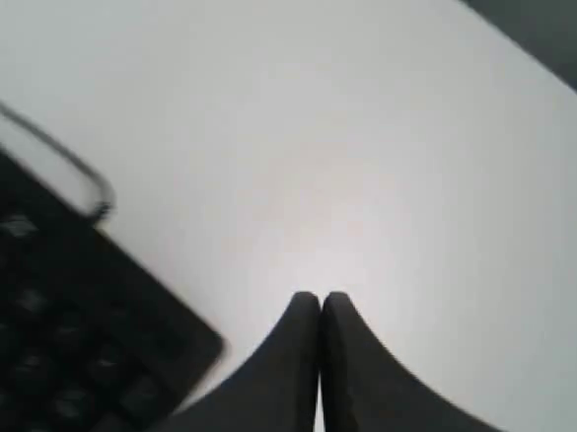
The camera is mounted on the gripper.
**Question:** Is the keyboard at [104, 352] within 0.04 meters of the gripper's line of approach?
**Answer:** No

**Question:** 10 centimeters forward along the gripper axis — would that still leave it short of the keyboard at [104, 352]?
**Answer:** No

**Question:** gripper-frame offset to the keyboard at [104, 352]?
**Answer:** Left by 0.086 meters, down by 0.046 meters, forward by 0.066 meters

